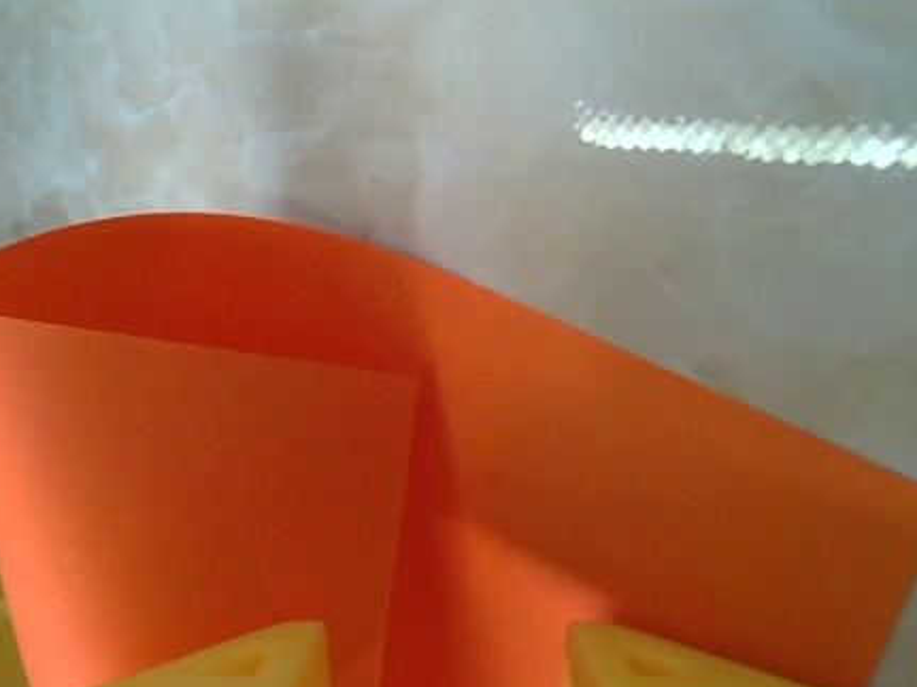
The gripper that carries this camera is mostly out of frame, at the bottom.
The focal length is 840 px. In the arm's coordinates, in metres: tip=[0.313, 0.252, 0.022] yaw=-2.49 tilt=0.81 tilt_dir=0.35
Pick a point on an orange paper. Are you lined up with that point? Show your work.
Orange paper: pixel (237, 422)
Spot straight below the gripper: (504, 627)
Error right in the picture: about -0.022 m
Error up in the picture: about 0.026 m
Picture right, in the arm's axes = (cos(yaw), sin(yaw)) = (cos(-2.49), sin(-2.49)) = (-0.795, -0.606)
Picture up, in the arm's axes = (-sin(yaw), cos(yaw)) = (0.606, -0.795)
Move = error right * picture right + error up * picture up = -0.022 * (-0.795, -0.606) + 0.026 * (0.606, -0.795) = (0.033, -0.007) m
Target = tip + move = (0.313, 0.252) + (0.033, -0.007) = (0.346, 0.245) m
Length of the move = sqrt(0.033^2 + (-0.007)^2) = 0.034 m
Lined up (within 0.02 m)? 0.034 >= 0.02, so no
